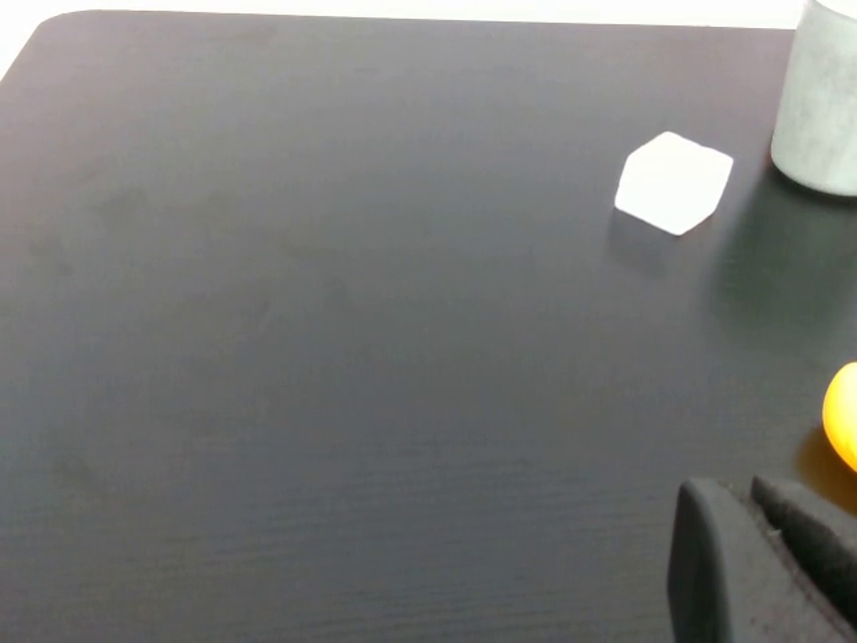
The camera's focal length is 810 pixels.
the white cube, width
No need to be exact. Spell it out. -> five centimetres
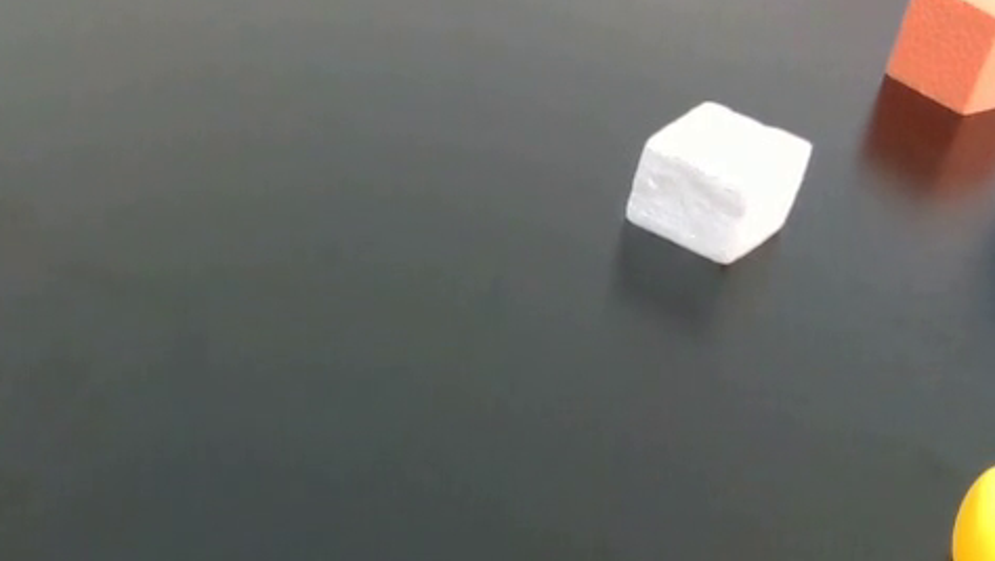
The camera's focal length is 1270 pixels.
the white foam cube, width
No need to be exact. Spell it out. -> five centimetres
